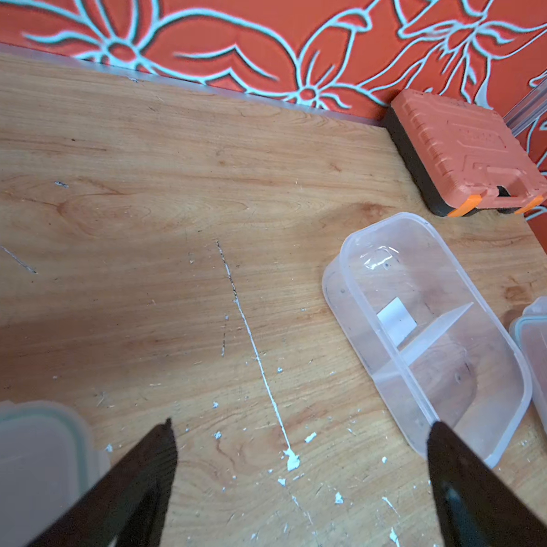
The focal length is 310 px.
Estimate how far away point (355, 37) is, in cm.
39.0
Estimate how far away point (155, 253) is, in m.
0.248
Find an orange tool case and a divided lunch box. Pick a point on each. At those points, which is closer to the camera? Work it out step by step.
Orange tool case: pixel (470, 166), depth ≈ 42.9 cm
Divided lunch box: pixel (397, 301), depth ≈ 33.8 cm
Compare the depths: 33.8 < 42.9
Closer to the camera: divided lunch box
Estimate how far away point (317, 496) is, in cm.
22.1
